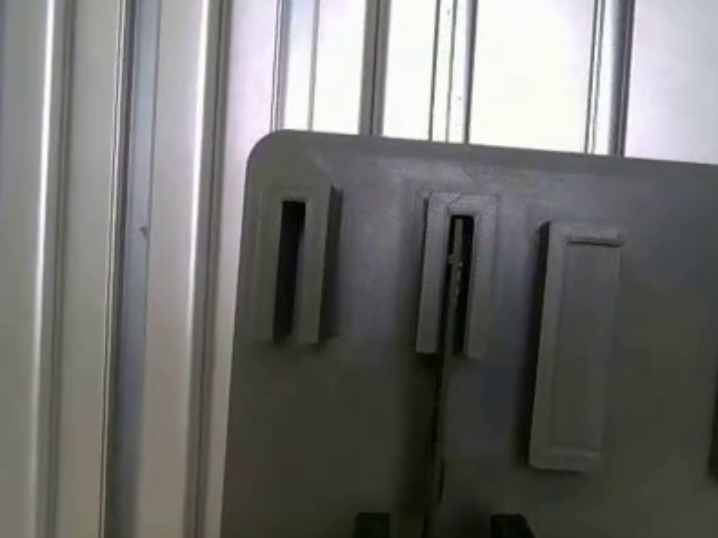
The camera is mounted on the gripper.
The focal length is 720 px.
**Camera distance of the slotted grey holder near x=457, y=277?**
It's roughly 5.9 inches from the lens.

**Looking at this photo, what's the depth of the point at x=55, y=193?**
Estimated at 7.5 inches.

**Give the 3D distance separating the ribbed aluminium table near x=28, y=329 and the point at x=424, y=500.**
They're about 4.4 inches apart.

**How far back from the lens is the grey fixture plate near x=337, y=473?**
The grey fixture plate near x=337, y=473 sits about 6.9 inches away.

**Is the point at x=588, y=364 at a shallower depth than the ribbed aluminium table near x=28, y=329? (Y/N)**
Y

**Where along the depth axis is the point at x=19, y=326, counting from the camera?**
The camera is 7.4 inches from the point at x=19, y=326.

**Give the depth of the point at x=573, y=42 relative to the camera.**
About 7.2 inches from the camera.

